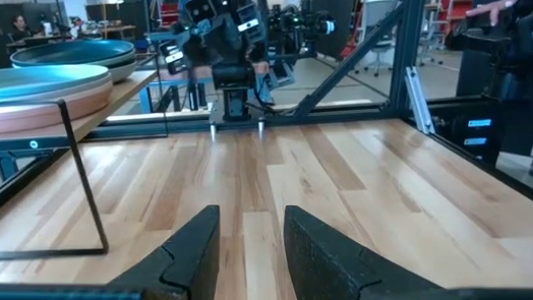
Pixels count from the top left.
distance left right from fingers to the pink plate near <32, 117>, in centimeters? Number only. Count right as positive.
-19.2
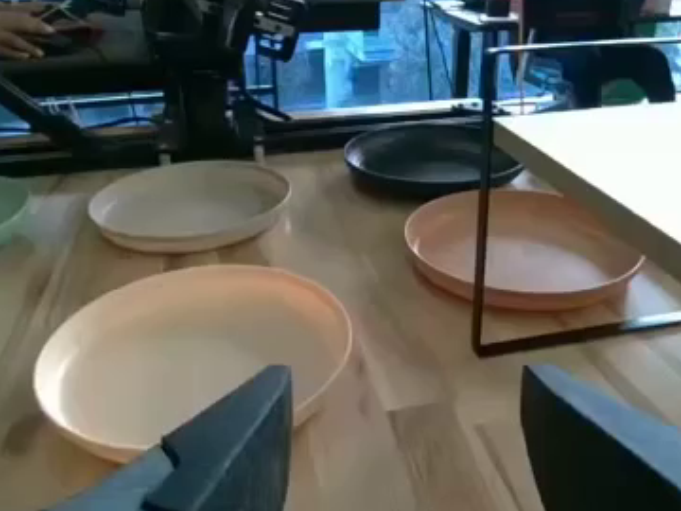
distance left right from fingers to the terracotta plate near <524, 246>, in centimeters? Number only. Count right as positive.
13.0
